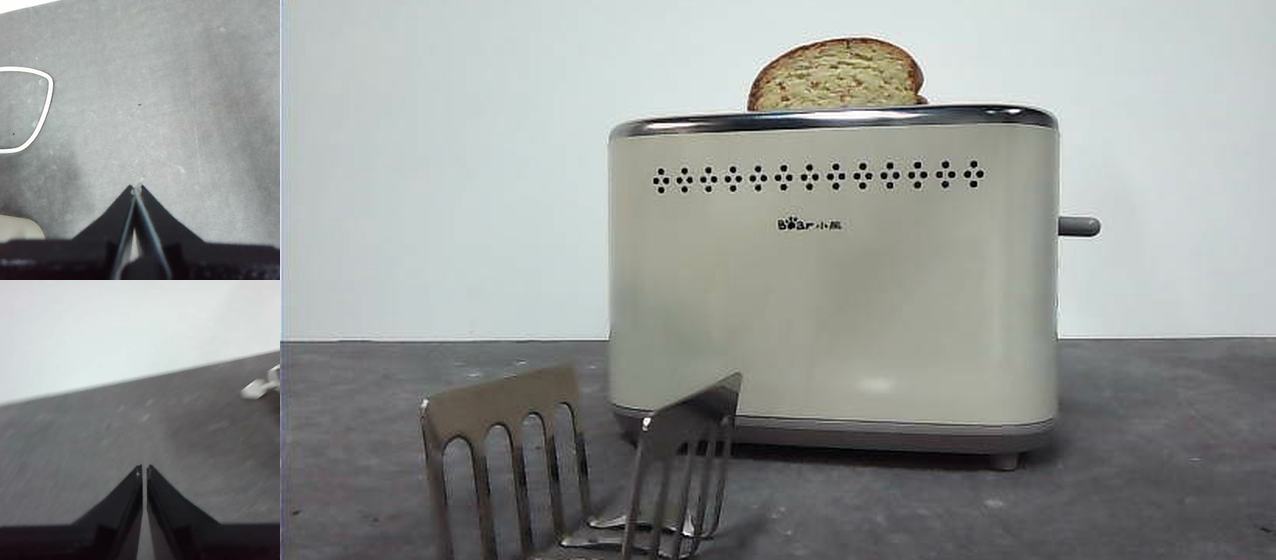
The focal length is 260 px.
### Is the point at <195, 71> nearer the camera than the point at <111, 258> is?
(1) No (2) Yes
(1) No

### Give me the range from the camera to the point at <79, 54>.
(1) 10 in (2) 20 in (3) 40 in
(2) 20 in

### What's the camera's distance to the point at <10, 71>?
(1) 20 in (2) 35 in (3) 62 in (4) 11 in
(1) 20 in

